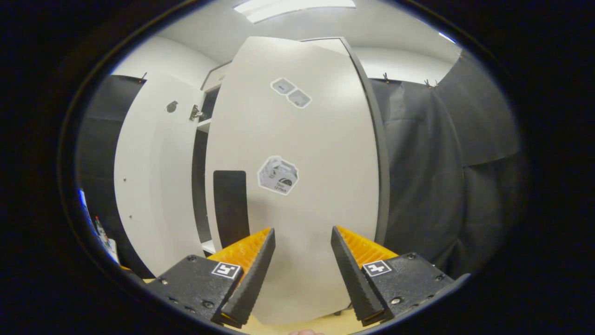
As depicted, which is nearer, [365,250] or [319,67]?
[365,250]

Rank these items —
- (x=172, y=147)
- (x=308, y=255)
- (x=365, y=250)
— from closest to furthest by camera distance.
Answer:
(x=365, y=250), (x=308, y=255), (x=172, y=147)

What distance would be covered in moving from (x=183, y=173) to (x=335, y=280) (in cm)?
48.7

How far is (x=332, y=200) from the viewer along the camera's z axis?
8.56 inches

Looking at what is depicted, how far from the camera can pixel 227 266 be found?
66 mm

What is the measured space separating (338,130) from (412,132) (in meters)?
0.775

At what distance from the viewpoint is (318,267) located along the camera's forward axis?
0.209 meters

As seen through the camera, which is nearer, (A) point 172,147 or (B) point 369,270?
(B) point 369,270

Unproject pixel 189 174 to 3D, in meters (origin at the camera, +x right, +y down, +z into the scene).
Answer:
(-0.328, 0.013, 0.365)

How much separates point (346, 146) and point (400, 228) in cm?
79.5

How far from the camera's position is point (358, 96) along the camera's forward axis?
229 millimetres

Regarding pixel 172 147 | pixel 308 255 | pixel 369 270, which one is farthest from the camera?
pixel 172 147

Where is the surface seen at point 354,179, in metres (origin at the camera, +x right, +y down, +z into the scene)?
(0.088, 0.015, 0.219)

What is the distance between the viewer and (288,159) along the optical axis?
222mm

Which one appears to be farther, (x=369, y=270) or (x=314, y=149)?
(x=314, y=149)

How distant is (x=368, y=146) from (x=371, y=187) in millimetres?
76

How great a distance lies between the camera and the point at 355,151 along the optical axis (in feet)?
0.727

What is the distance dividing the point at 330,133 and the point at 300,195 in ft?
0.387

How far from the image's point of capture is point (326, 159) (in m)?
0.222

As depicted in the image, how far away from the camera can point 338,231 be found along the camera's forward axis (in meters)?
0.136

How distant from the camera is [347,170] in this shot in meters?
0.220

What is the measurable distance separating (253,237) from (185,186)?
36.6 cm

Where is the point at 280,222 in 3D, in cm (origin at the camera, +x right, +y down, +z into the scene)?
(-2.7, 9.0, 21.6)
